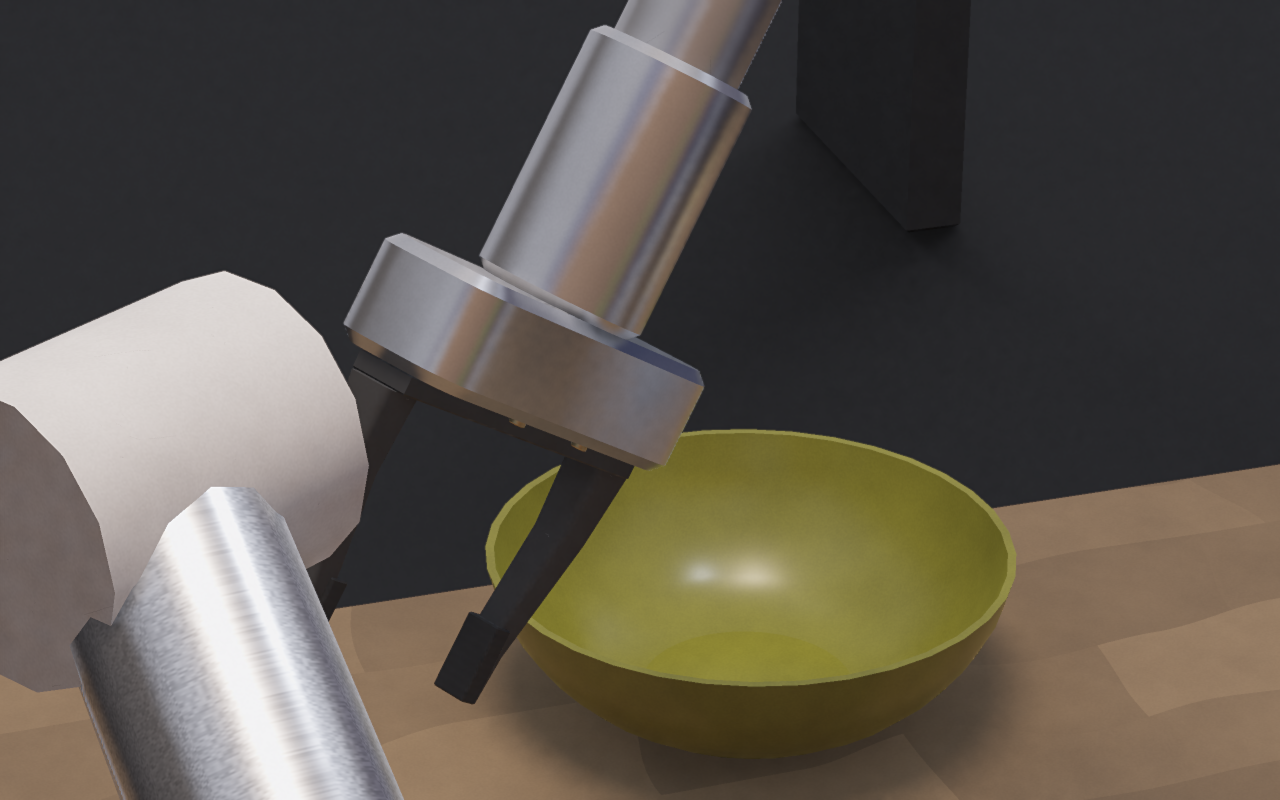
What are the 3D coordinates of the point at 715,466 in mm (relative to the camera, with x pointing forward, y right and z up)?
(1504, 29, -25)

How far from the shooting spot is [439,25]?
13.719 ft

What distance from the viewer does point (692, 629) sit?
1479 mm

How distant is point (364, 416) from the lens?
3.602 ft

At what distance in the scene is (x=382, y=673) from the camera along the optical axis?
145.8 centimetres

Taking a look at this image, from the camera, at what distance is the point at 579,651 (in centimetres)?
135.5

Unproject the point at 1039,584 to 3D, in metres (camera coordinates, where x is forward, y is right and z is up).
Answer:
(1.522, 0.153, -0.071)

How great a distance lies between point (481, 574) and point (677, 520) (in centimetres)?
163.3

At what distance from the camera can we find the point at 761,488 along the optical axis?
59.24 inches

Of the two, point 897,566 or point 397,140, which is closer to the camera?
point 897,566

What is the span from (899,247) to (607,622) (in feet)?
7.357

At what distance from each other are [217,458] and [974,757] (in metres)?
0.613

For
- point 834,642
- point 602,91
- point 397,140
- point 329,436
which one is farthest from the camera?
point 397,140

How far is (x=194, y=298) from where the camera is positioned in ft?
2.870

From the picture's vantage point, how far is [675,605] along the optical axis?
1.487m

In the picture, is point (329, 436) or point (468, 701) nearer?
point (329, 436)

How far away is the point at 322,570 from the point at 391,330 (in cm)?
7.1
